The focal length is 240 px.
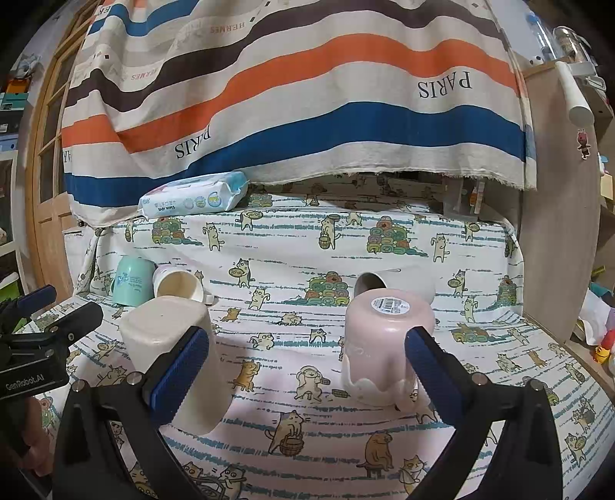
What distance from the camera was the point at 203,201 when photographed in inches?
14.33

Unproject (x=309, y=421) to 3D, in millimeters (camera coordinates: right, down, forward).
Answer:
(2, 141, 172)

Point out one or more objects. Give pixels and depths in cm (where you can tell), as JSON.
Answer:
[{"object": "cream cup", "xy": [157, 330], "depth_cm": 13.0}, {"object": "pink cup", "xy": [381, 346], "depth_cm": 17.1}, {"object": "white mug", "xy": [392, 283]}, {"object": "mint mug", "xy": [133, 281], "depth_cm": 33.3}]

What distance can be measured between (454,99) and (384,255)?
301mm

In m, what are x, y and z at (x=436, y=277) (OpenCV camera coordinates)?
(0.229, 0.031, 0.375)

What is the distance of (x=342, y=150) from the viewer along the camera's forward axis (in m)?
0.33

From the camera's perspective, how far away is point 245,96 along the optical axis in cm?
35.3

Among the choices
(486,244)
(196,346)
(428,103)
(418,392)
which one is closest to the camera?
(196,346)

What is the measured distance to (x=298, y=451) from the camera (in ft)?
0.45

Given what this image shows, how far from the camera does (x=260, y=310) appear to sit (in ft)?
1.21

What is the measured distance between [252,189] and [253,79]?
9.48 inches

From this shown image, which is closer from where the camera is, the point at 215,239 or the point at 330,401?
the point at 330,401

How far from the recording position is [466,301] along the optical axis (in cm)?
36.8

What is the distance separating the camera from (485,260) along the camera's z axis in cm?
35.8

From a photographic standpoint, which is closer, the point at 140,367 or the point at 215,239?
the point at 140,367

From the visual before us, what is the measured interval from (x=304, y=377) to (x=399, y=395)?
99 millimetres

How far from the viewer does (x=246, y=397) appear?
196mm

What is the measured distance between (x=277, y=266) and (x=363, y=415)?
0.27 metres
